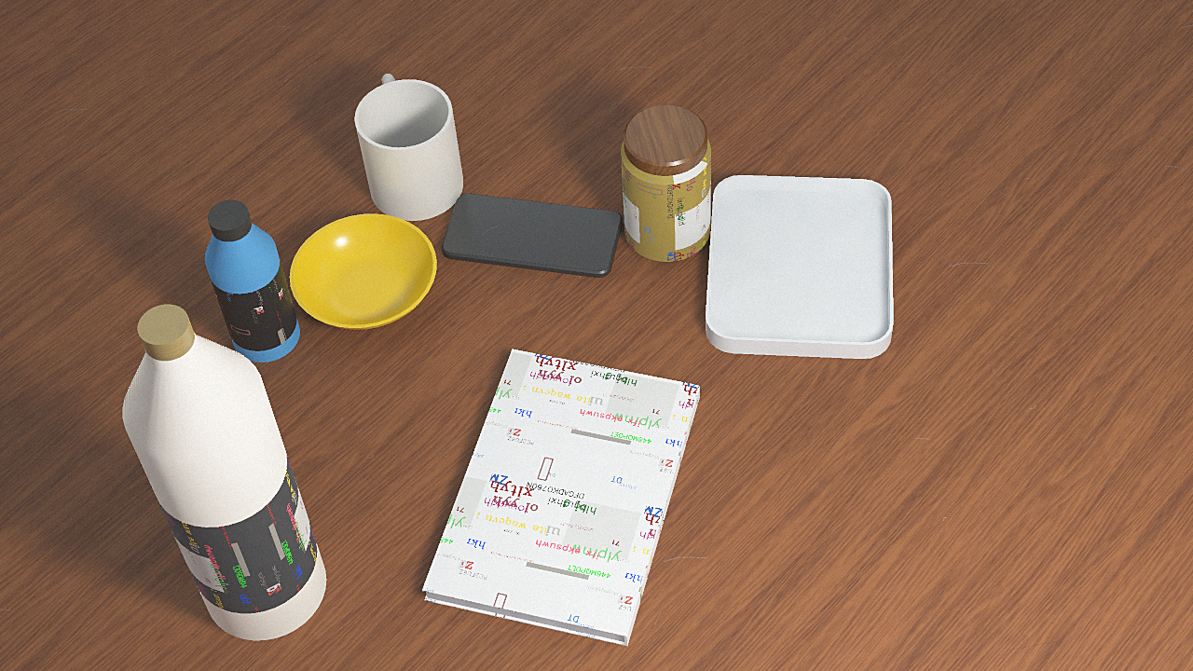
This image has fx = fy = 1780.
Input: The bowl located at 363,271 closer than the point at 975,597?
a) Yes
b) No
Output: b) No
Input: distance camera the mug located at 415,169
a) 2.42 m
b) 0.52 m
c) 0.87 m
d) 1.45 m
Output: d) 1.45 m
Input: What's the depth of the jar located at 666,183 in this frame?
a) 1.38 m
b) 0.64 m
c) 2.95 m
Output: a) 1.38 m
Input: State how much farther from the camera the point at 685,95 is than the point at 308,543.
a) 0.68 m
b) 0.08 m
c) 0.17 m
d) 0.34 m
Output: d) 0.34 m
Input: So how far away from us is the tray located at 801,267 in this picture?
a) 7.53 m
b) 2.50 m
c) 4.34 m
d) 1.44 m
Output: d) 1.44 m
